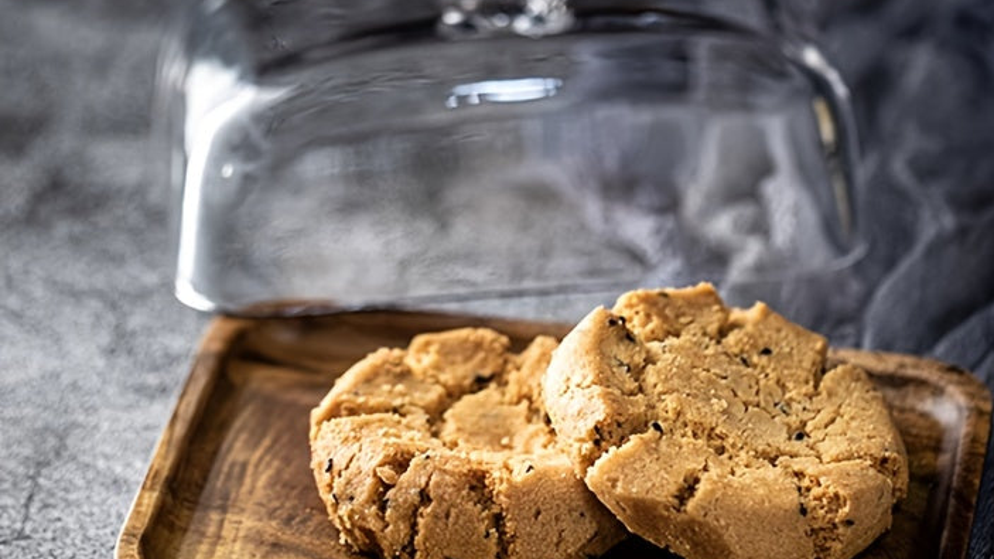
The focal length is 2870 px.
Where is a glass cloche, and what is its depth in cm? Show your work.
Location: (502, 118)
Edge pixels: (163, 129), (847, 112)
Size in the image = sqrt((847 - 163)**2 + (129 - 112)**2) = 684 px
Physical size ~ 18.2 cm
Depth = focal length * physical size / size in the image = 2870 * 18.2 / 684 = 76.4 cm
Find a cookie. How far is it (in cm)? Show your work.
Location: (726, 433)
Edge pixels: (556, 348), (890, 515)
Size in the image = sqrt((890 - 556)**2 + (515 - 348)**2) = 373 px
Physical size ~ 8.2 cm
Depth = focal length * physical size / size in the image = 2870 * 8.2 / 373 = 63.1 cm
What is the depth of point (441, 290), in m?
0.759
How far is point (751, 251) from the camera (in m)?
0.768
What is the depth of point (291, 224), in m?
0.761
